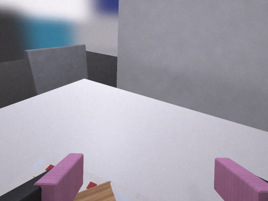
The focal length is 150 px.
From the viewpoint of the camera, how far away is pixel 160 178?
181 mm

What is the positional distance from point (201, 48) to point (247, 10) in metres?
0.134

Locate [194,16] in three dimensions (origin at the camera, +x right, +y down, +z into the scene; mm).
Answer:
(179, -249, 439)

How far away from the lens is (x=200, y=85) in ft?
1.654

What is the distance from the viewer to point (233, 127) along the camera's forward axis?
11.39 inches

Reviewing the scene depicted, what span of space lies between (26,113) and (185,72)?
0.463 meters

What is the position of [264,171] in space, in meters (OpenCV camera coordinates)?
(0.177, 0.097, 0.203)

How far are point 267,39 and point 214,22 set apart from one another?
13.7cm

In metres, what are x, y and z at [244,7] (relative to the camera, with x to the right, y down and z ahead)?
(0.286, -0.238, 0.382)

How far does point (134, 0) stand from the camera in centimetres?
49.9

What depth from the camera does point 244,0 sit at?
376 mm

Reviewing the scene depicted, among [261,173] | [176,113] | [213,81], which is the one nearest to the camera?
[261,173]

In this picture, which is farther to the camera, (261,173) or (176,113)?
(176,113)

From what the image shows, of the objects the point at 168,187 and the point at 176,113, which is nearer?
the point at 168,187

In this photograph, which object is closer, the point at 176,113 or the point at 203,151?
the point at 203,151

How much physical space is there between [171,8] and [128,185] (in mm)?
495

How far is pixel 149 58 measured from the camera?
55.1cm

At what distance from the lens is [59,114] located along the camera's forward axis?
0.923 feet

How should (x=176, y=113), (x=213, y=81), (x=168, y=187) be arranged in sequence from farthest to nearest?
(x=213, y=81) > (x=176, y=113) > (x=168, y=187)

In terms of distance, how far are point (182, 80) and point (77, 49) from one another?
1175mm

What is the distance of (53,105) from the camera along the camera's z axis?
31.0 cm

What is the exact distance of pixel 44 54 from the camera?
3.671 ft

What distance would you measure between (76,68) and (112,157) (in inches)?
54.92
